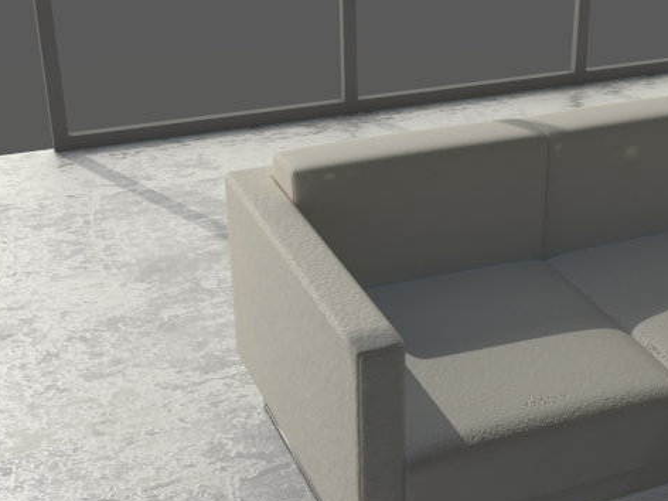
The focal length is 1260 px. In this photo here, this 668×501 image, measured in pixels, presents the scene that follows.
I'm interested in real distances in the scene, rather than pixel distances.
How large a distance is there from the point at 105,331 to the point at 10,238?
2.17 ft

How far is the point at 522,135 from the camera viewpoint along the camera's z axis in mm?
2639

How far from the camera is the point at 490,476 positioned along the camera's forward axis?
215cm

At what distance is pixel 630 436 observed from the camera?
2228mm

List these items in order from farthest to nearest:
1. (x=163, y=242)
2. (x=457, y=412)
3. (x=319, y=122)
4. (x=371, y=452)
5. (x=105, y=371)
1. (x=319, y=122)
2. (x=163, y=242)
3. (x=105, y=371)
4. (x=457, y=412)
5. (x=371, y=452)

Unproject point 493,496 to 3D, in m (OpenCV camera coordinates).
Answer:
(0.28, 0.43, 2.17)

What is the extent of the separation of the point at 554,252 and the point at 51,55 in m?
2.10

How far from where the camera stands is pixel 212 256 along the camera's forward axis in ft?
11.9

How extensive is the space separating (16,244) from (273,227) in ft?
5.07

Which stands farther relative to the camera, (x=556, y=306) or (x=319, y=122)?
(x=319, y=122)

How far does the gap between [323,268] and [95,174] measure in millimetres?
2093

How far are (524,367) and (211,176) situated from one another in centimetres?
203

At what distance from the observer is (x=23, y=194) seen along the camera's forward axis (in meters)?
4.04

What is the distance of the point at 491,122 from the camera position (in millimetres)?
2716

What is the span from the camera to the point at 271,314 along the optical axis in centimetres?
247

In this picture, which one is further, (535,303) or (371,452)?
(535,303)

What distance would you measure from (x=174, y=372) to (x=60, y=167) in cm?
139

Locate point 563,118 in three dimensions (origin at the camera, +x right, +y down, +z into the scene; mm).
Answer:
(504, -291, 2723)

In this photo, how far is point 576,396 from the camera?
223 centimetres

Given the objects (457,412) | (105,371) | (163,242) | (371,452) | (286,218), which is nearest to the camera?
(371,452)

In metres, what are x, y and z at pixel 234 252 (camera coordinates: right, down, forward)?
(-0.21, 0.00, 2.68)

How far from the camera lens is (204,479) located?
8.80ft
